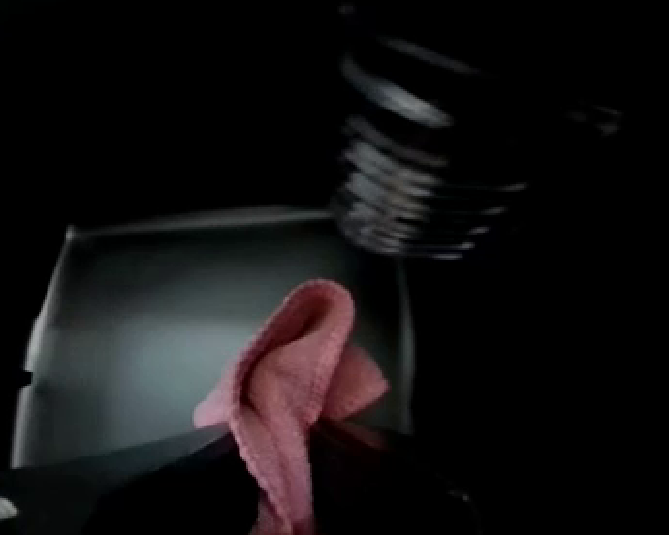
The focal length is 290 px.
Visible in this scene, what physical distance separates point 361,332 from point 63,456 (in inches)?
9.14

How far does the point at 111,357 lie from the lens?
0.166 metres

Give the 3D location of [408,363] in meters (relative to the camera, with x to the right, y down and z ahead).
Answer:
(0.045, 0.057, 0.171)

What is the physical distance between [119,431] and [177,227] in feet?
0.511

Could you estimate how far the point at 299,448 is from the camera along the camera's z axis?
89 millimetres

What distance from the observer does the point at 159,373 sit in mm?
166

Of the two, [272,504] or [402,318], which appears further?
[402,318]

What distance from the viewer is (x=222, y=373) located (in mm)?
170

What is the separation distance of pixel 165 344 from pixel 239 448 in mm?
130

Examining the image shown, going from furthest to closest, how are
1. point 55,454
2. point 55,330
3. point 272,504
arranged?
point 55,330, point 55,454, point 272,504

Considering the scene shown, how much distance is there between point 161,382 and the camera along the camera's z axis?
6.45 inches

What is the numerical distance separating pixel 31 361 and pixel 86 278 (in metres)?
0.084

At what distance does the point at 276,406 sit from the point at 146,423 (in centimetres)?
13.0

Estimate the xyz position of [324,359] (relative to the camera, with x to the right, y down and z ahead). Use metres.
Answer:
(-0.003, 0.033, 0.102)

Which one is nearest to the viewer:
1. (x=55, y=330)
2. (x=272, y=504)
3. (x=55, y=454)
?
(x=272, y=504)

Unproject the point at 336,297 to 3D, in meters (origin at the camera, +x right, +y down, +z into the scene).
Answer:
(0.001, 0.011, 0.112)

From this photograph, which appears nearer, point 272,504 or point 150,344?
point 272,504

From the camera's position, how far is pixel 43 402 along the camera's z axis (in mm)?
144

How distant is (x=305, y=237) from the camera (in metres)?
0.207

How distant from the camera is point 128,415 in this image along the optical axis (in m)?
0.152

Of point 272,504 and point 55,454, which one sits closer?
point 272,504

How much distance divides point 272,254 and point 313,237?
3.1 centimetres

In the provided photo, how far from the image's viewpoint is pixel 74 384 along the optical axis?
15.4 cm
